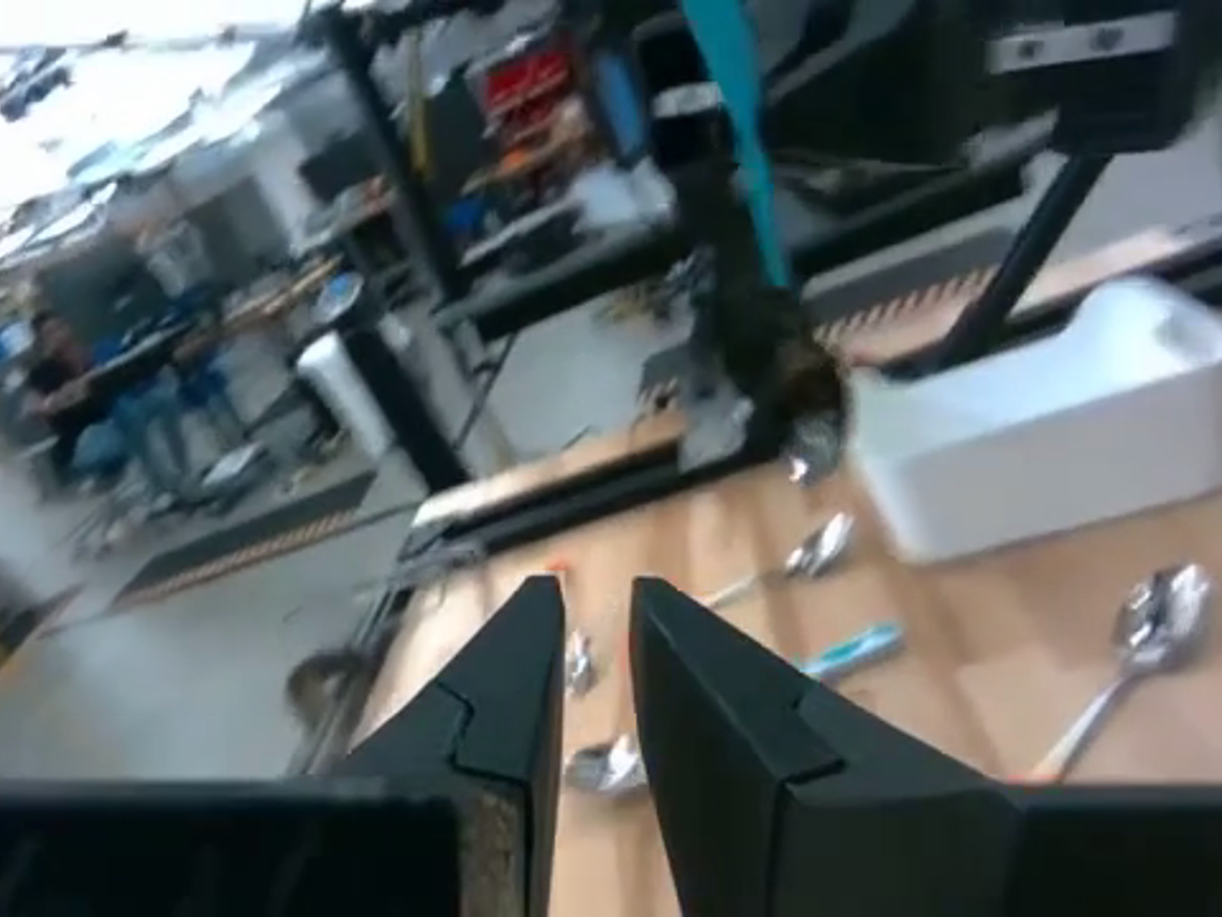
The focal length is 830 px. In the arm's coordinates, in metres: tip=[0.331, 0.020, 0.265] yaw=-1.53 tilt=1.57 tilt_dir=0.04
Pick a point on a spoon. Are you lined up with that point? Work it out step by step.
Spoon: pixel (1162, 620)
Going straight down, the gripper lands: below the picture
Offset right in the picture ≈ 0.197 m
Offset up in the picture ≈ 0.230 m
Picture right, in the arm's axes = (cos(yaw), sin(yaw)) = (cos(-1.53), sin(-1.53)) = (0.041, -0.999)
Picture up, in the arm's axes = (-sin(yaw), cos(yaw)) = (0.999, 0.041)
Move = offset right × picture right + offset up × picture up = 0.197 × (0.041, -0.999) + 0.230 × (0.999, 0.041) = (0.238, -0.187) m
New position = tip + move = (0.331, 0.020) + (0.238, -0.187) = (0.569, -0.167) m
Length of the move = √(0.238² + (-0.187)²) = 0.303 m
Lined up (within 0.02 m)? 0.303 ≥ 0.02, so no
